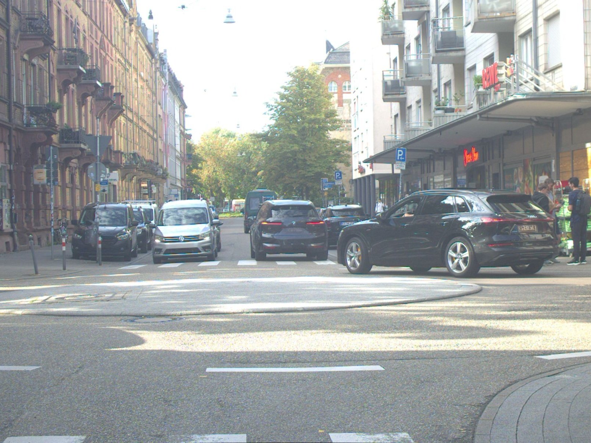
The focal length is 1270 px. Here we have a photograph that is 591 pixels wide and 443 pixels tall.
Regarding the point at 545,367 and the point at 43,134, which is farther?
the point at 43,134

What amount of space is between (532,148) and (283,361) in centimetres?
2601

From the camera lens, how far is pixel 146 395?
9558 millimetres

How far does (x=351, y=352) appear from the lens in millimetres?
12239

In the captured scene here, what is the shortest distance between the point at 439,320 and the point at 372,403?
575 centimetres

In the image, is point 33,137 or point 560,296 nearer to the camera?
point 560,296

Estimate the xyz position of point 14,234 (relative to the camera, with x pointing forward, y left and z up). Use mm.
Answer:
(43633, 9695, -454)

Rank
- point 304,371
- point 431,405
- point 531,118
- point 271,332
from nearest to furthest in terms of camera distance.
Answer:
point 431,405 → point 304,371 → point 271,332 → point 531,118

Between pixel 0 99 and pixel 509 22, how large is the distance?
16964mm

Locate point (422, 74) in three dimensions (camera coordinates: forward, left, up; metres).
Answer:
(53.14, -5.34, 6.13)

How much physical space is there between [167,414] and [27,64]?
39750 mm

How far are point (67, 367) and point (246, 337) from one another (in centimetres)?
270

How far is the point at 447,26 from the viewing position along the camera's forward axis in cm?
5048

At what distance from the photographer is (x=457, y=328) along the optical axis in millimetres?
13993

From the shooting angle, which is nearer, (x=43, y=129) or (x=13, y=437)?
(x=13, y=437)

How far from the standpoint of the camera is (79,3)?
60.8 m

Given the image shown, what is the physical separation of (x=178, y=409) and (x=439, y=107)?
45011 millimetres

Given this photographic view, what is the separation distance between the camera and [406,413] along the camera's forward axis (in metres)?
8.83

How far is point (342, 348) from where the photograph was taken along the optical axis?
12.4m

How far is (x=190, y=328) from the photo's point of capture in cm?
1438

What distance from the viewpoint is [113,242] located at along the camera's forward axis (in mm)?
38185

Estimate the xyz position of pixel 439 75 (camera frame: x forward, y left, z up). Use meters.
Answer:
(53.06, -6.05, 6.08)

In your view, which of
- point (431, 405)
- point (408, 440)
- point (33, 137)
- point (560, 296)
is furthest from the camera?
point (33, 137)
